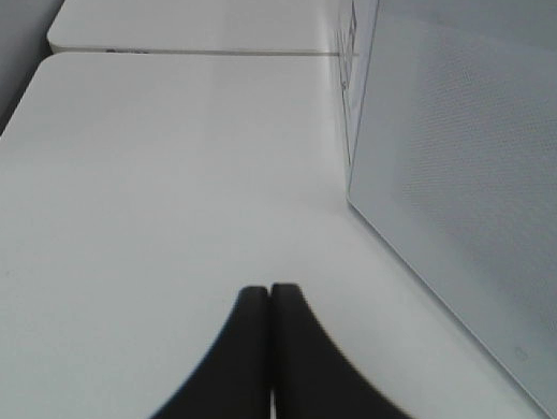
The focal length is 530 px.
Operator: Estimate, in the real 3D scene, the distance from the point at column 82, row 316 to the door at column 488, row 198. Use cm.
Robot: 29.8
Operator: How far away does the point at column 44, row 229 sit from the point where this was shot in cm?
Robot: 45.9
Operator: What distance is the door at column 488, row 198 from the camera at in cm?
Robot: 31.1
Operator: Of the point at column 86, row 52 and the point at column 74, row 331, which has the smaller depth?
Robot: point at column 74, row 331
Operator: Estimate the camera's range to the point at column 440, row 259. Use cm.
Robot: 38.0
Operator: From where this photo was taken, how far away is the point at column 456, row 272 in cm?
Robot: 37.0
